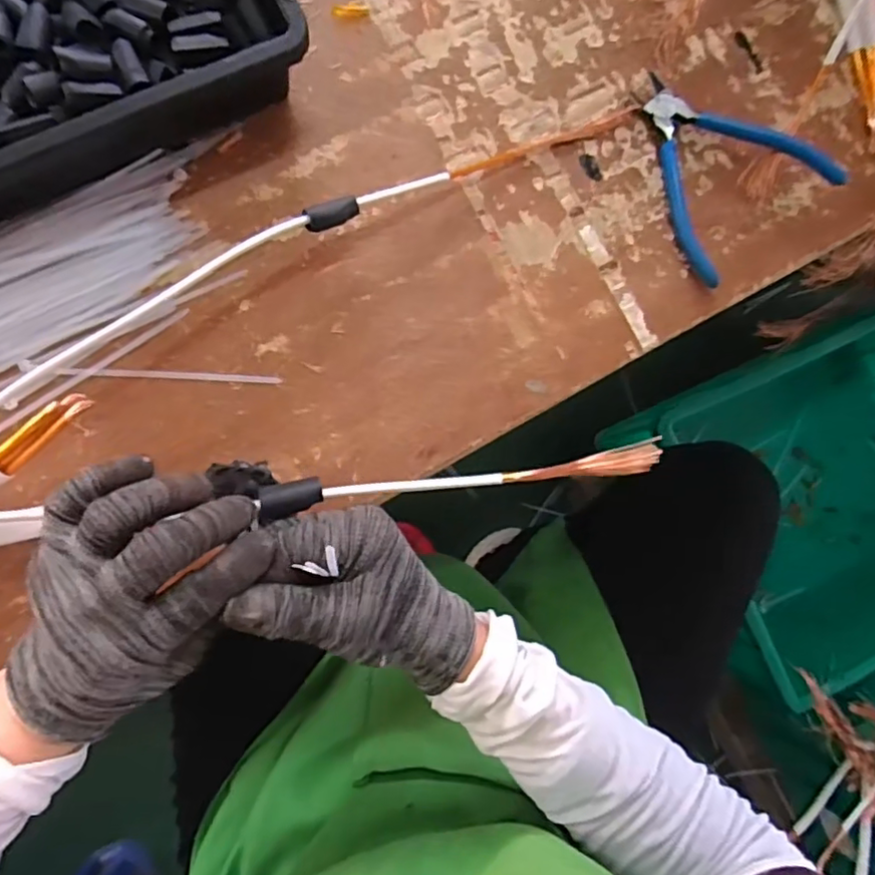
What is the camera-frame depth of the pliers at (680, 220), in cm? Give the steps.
Edges: (651, 74), (847, 182)
Physical size across the view: about 15.4 cm
Size in pixels = sqrt((847 - 651)^2 + (182 - 74)^2) = 224 px
Focal length: about 620 px
Distance from the camera = focal length * physical size / size in pixels = 620 * 15.4 / 224 = 42.6 cm
